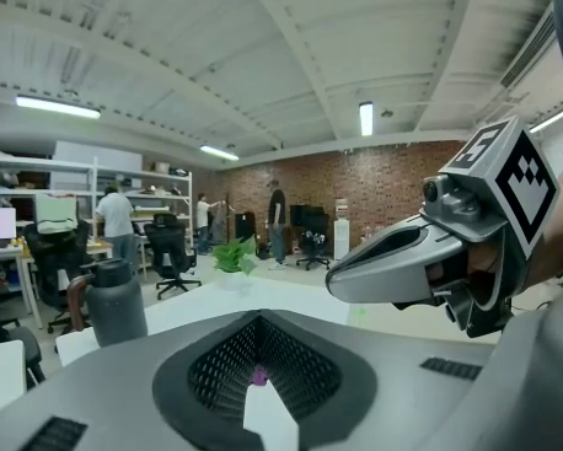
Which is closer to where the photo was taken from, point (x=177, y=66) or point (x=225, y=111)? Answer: point (x=177, y=66)
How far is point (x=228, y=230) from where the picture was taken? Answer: 496 centimeters
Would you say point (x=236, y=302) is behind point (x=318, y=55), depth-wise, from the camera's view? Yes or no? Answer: no
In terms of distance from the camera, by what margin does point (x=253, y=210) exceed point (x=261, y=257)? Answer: 73 centimeters
